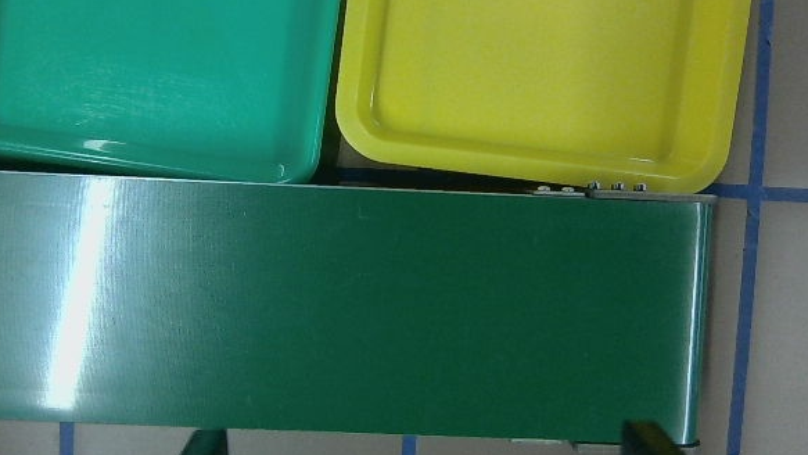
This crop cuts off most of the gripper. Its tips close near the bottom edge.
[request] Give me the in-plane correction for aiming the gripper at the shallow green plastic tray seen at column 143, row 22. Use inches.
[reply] Left: 7 inches; up: 6 inches.
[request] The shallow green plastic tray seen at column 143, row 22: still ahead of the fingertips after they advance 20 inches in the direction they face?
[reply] Nope.
